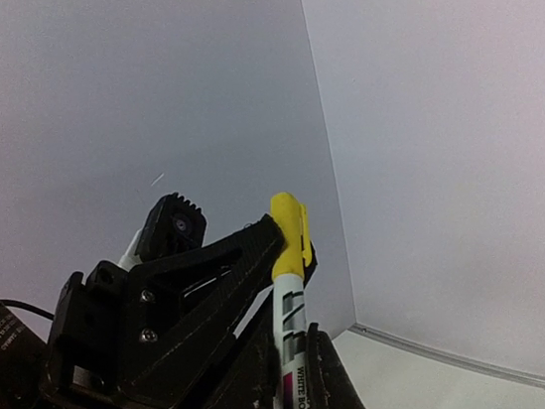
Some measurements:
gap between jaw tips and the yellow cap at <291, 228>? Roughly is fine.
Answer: 0.05 m
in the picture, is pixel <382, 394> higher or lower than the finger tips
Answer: lower
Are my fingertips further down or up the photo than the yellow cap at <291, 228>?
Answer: down
